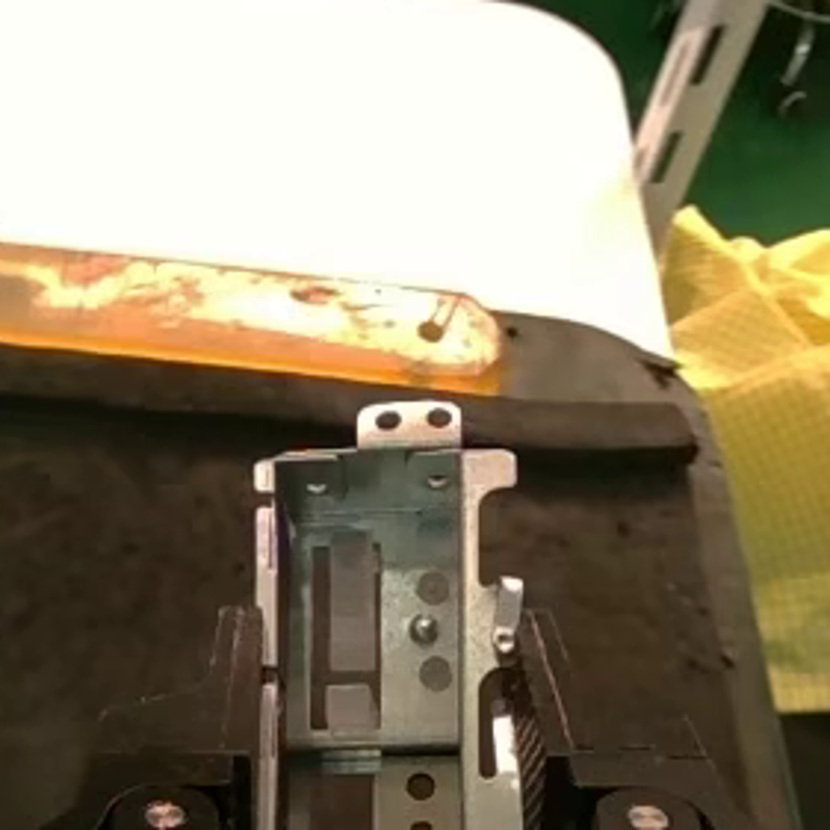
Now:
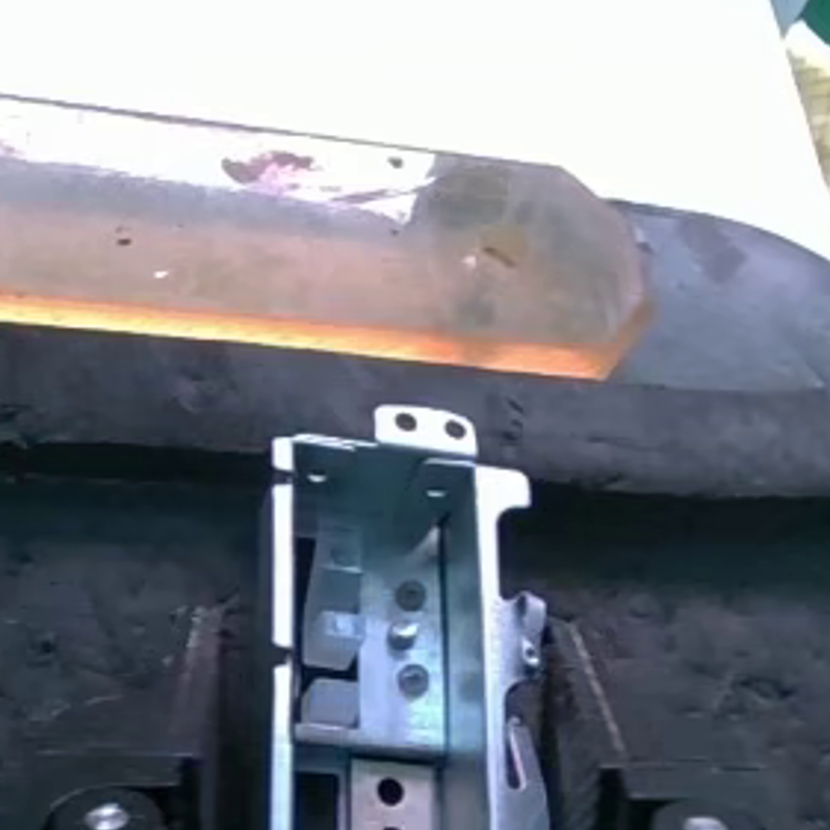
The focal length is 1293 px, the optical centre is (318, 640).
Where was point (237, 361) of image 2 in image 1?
[293, 381]
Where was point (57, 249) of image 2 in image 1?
[210, 332]
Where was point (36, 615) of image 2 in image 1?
[196, 486]
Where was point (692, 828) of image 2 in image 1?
on the gripper
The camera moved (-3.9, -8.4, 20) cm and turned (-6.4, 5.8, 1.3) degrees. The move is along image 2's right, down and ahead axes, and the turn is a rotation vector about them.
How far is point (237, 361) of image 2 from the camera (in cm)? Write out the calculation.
Same point in image 1: (293, 381)
Lens distortion: small
With the camera's turn undone = (293, 381) rotated by (6.4, -5.8, -1.3) degrees = (151, 226)
Shift in y = 226 − 361 = -135 px
Pixels from centre = 226 − 640 = -414 px
Depth = (focal length × move down − pixels from centre × move ahead) ÷ shift = (1293 × (-8.4) − (-414) × 20) ÷ (-135) = (-10861.2 − (-8280)) ÷ (-135) = -2581.2 ÷ (-135) = 19.1 cm
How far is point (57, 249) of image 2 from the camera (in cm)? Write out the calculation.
Same point in image 1: (210, 332)
Lens distortion: small
With the camera's turn undone = (210, 332) rotated by (6.4, -5.8, -1.3) degrees = (61, 173)
Shift in y = 173 − 249 = -76 px
Pixels from centre = 173 − 640 = -467 px
Depth = (focal length × move down − pixels from centre × move ahead) ÷ shift = (1293 × (-8.4) − (-467) × 20) ÷ (-76) = (-10861.2 − (-9340)) ÷ (-76) = -1521.2 ÷ (-76) = 20.0 cm
